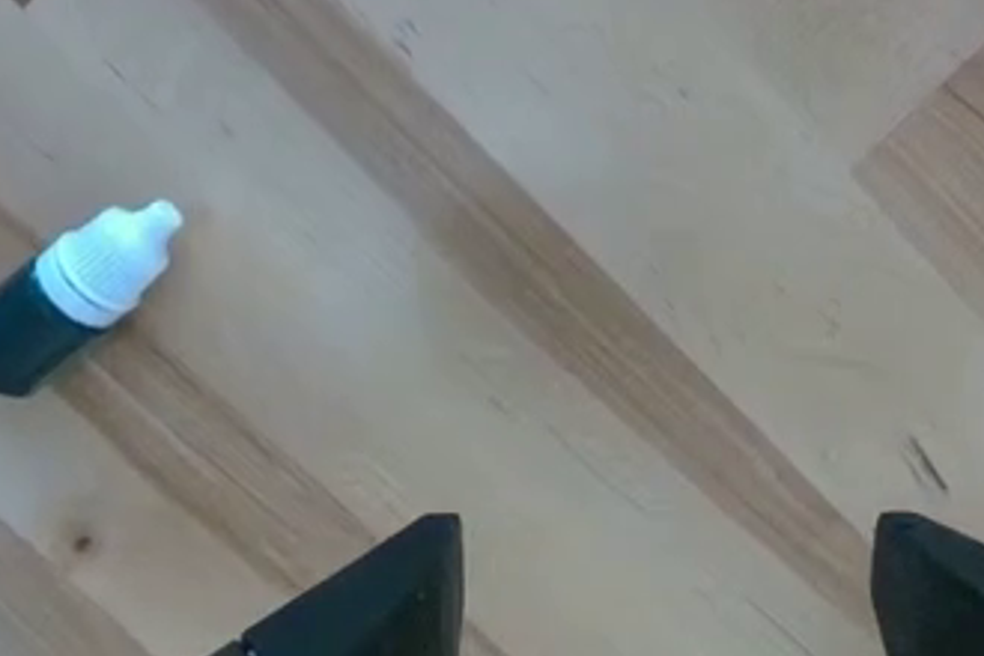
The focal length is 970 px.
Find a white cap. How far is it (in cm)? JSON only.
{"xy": [96, 269], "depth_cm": 17.4}
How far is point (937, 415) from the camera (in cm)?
18.0
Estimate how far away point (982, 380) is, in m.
0.18
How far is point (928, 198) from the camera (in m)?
0.17
